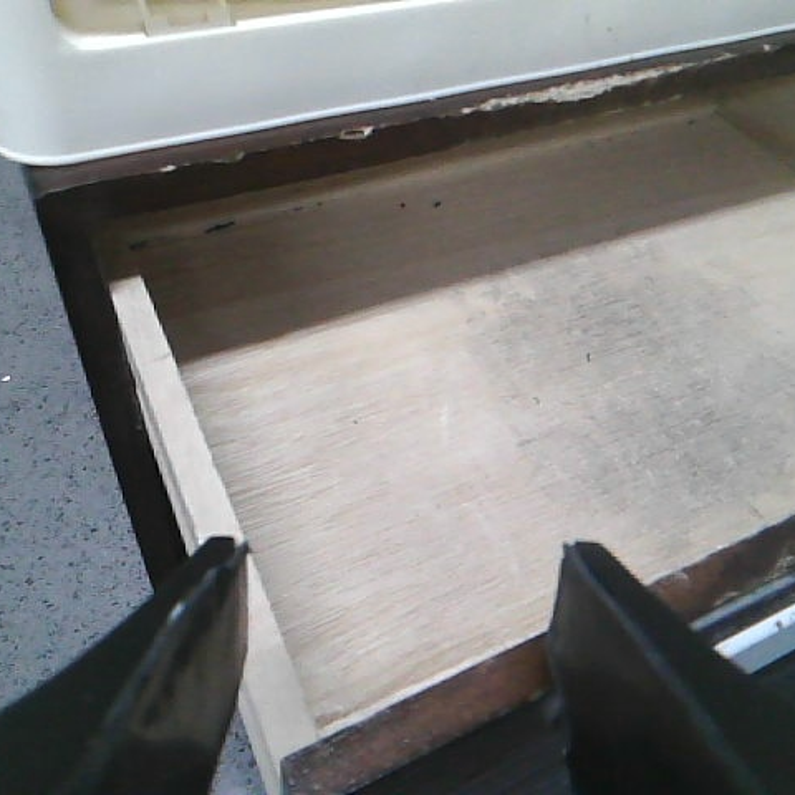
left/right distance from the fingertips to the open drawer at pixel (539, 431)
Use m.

0.045 m right

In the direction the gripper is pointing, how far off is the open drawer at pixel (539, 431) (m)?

About 0.143 m

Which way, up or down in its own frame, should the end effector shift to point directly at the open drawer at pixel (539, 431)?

Down

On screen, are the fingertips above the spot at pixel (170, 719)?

Yes

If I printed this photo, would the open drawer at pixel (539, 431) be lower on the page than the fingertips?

No

